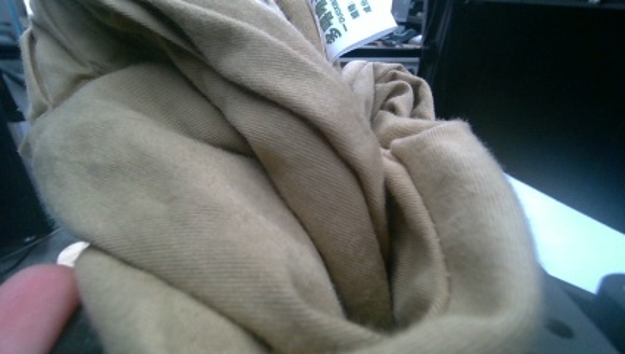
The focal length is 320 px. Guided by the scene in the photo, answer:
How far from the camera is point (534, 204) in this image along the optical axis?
24.44 inches

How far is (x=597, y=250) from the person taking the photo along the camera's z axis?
510mm

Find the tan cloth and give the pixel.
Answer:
(243, 183)

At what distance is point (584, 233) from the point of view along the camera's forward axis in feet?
1.797

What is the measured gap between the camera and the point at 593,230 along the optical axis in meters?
0.555
